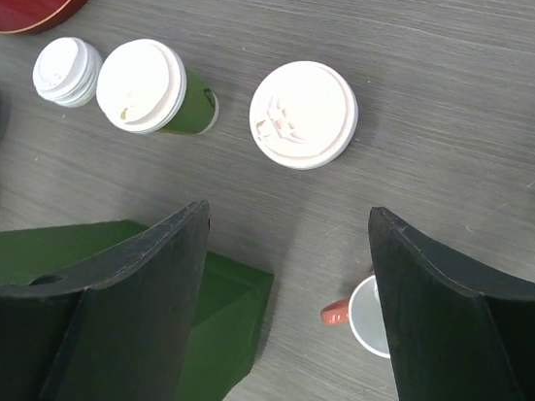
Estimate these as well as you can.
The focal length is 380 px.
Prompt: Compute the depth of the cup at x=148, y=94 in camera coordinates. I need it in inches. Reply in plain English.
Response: The range from the camera to the cup at x=148, y=94 is 13.7 inches.

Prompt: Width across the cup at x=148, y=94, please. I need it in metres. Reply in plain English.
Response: The width of the cup at x=148, y=94 is 0.109 metres.

